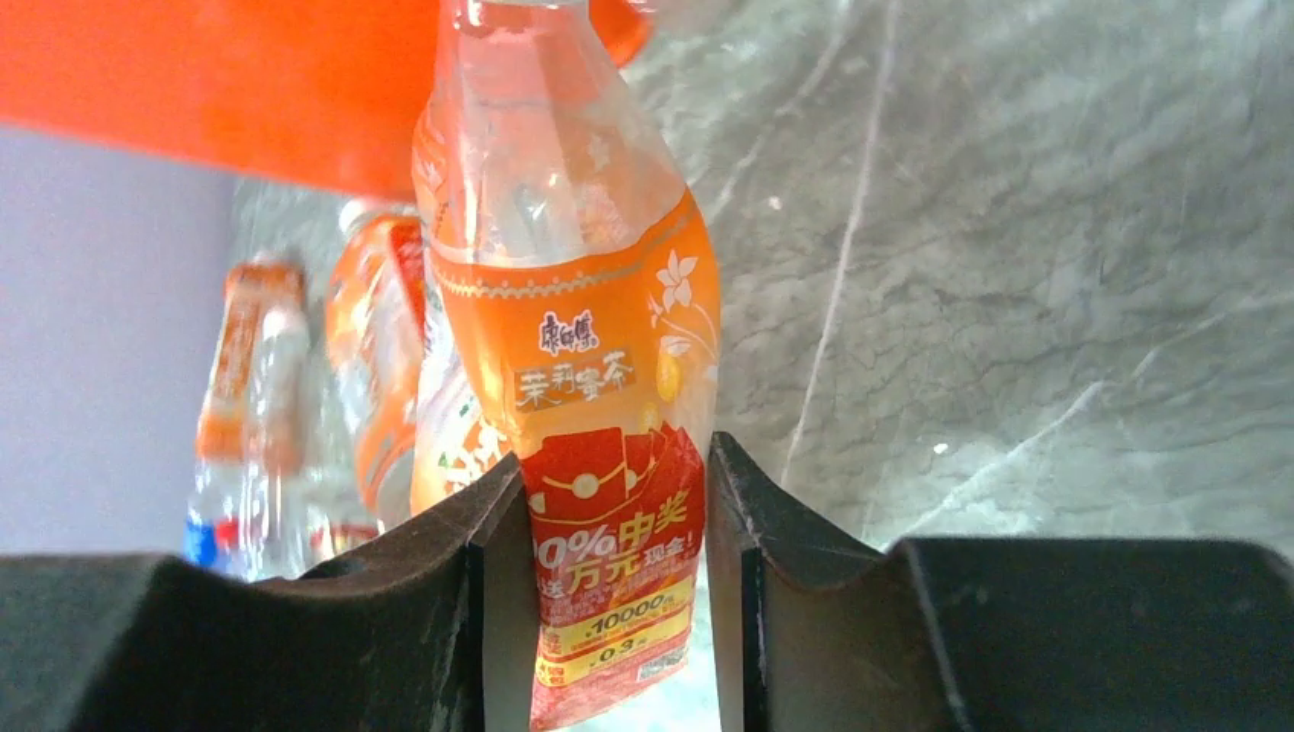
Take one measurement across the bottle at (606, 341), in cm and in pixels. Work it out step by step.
Actual size ≈ 4.9 cm
Endpoints: (466, 372), (718, 317)
Size in the image = sqrt((718 - 466)^2 + (372 - 317)^2) = 258 px
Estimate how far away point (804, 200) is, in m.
0.24
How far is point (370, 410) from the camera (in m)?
0.31
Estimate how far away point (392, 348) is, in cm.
29.2
